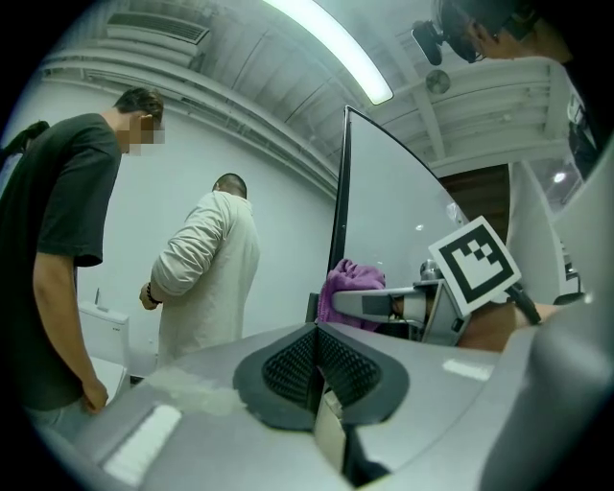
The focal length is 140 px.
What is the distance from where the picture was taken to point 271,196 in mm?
1618

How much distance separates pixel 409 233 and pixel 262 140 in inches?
71.40

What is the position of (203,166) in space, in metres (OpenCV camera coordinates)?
(-1.078, -0.838, 1.143)

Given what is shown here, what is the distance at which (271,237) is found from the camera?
1574mm

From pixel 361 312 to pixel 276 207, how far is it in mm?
1668

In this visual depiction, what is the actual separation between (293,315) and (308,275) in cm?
51.6

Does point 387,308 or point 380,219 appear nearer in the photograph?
point 387,308

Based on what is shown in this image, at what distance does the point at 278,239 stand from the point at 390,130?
1817 millimetres

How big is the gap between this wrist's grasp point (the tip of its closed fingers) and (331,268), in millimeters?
128

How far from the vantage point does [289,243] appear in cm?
169.4

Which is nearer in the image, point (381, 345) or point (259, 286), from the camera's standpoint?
point (381, 345)

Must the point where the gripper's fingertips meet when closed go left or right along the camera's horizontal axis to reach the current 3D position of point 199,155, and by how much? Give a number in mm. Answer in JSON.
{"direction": "left", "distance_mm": 1142}

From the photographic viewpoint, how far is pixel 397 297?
0.128 metres

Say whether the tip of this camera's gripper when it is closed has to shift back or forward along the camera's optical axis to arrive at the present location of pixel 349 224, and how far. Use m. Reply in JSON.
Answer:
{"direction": "forward", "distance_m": 0.151}

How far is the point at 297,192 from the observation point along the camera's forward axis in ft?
6.068

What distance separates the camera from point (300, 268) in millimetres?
1742

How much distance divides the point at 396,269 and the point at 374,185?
20.2cm

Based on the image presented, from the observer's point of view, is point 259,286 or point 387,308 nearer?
point 387,308

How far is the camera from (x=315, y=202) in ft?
6.581

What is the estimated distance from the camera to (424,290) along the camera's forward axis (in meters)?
0.114

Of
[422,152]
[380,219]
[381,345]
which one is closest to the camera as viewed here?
[381,345]

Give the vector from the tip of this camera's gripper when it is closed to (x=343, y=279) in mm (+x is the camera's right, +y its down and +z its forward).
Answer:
(32, -17, 67)

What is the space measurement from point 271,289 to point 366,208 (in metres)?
1.418

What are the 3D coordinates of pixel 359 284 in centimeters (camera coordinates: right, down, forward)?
(5.8, 4.2, 17.0)

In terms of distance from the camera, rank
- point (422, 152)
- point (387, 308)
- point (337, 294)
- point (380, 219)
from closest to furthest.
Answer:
point (387, 308) < point (337, 294) < point (380, 219) < point (422, 152)

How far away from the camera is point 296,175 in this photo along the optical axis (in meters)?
1.873

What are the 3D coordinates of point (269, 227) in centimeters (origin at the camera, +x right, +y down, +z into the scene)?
(-47.2, -24.6, 156.6)
